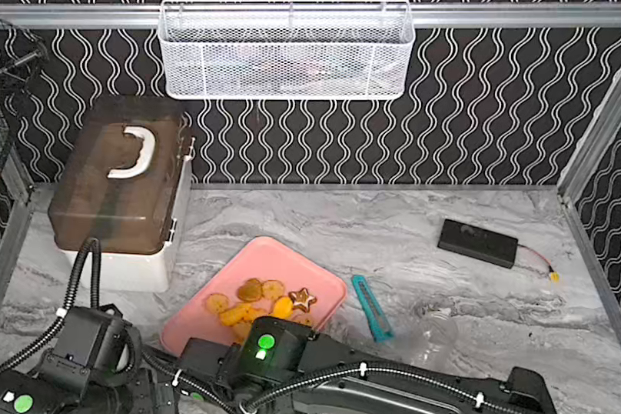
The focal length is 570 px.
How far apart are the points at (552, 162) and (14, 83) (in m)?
1.064
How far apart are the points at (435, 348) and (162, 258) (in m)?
0.467
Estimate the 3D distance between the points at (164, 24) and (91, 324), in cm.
57.7
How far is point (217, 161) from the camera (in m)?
1.226
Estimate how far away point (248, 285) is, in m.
1.055
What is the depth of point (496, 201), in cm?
120.4
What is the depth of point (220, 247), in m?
1.126
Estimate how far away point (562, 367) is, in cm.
96.2
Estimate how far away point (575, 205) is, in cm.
125.5
